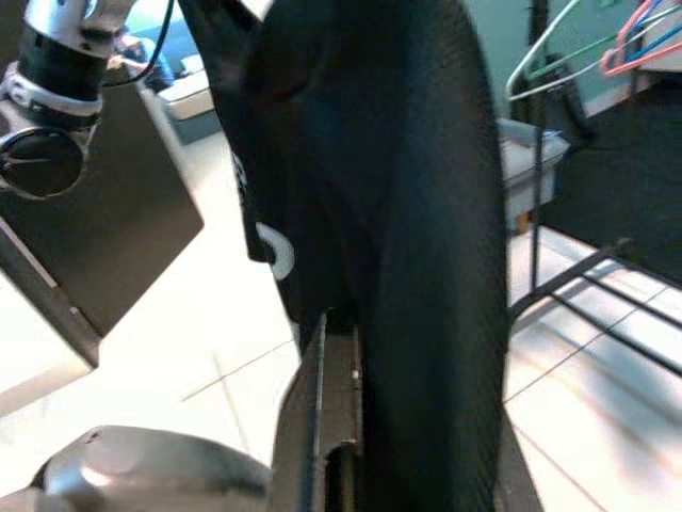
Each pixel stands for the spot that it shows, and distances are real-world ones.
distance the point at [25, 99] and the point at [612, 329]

115.3 cm

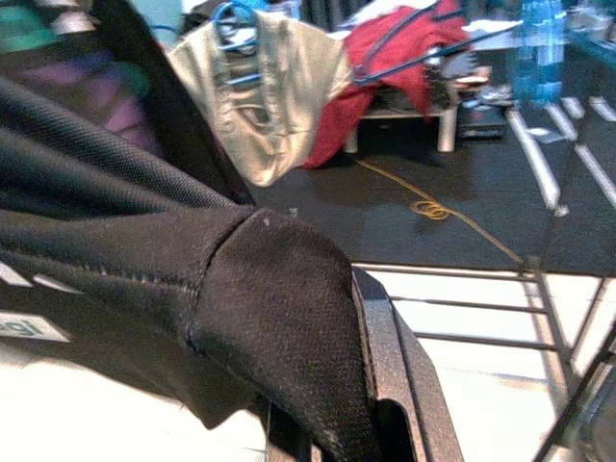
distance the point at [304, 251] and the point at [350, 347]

2.5 cm

